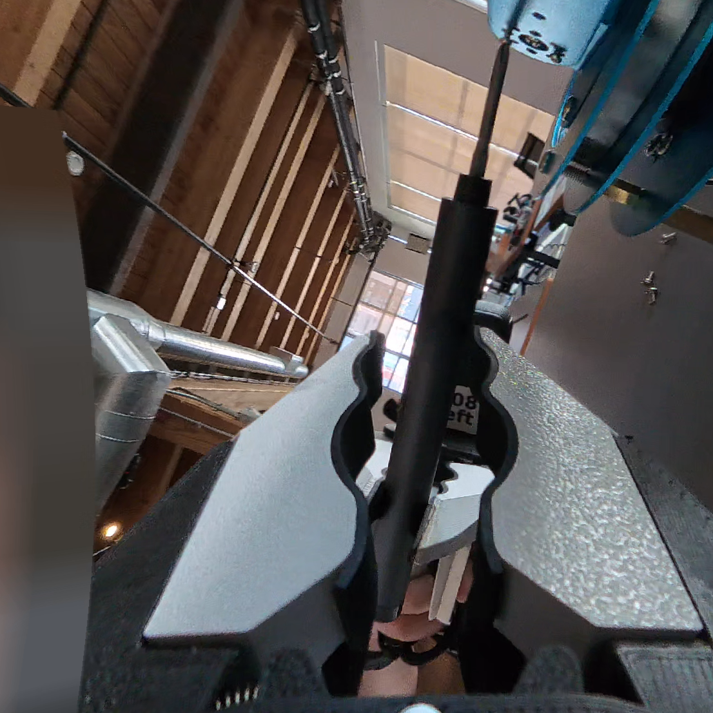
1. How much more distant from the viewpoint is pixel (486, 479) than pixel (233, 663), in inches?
approx. 5.7in
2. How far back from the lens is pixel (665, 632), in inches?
approx. 2.2in
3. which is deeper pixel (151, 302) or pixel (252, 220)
pixel (252, 220)
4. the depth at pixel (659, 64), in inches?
approx. 3.9in
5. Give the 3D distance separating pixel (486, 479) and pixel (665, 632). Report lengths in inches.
approx. 6.0in
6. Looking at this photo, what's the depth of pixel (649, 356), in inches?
approx. 7.9in
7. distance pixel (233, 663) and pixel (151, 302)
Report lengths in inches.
approx. 186.9in
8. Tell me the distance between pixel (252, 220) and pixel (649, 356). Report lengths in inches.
approx. 209.0in
